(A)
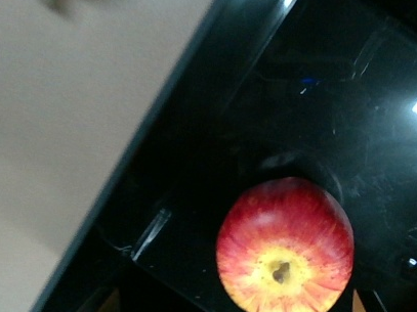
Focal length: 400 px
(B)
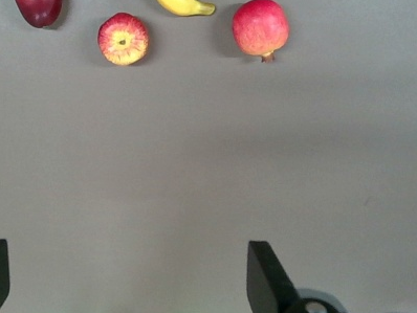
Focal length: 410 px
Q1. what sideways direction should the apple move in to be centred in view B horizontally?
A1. right

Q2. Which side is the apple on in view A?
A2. right

